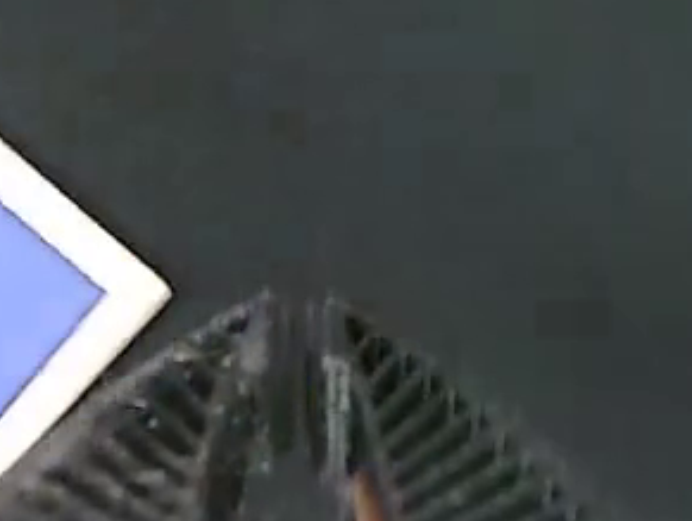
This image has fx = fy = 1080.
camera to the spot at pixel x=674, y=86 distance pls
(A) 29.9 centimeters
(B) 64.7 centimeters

(A)

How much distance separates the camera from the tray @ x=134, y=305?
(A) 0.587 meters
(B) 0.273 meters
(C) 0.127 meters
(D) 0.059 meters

(B)

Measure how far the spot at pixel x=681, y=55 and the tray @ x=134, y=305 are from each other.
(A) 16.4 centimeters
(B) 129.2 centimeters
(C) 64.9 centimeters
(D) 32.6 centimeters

(A)

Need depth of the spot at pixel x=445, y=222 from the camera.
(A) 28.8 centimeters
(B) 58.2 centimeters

(A)

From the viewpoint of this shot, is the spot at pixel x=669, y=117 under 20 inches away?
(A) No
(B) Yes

(B)

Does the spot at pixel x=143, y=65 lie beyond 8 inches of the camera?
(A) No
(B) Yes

(B)

